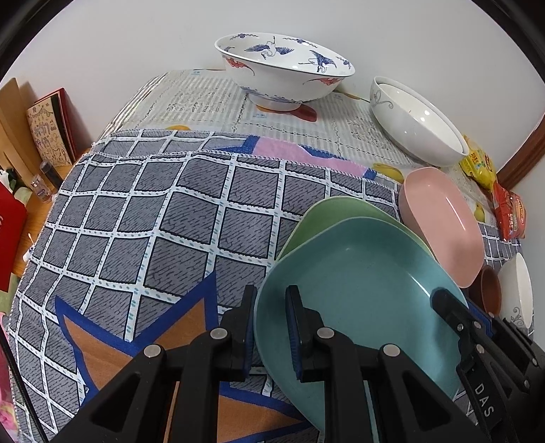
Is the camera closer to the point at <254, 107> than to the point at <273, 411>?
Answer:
Nope.
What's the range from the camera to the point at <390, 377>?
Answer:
1.9 inches.
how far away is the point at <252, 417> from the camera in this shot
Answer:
3.7 inches.
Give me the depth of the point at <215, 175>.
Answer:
6.8 inches.
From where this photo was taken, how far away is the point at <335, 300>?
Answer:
5.3 inches.
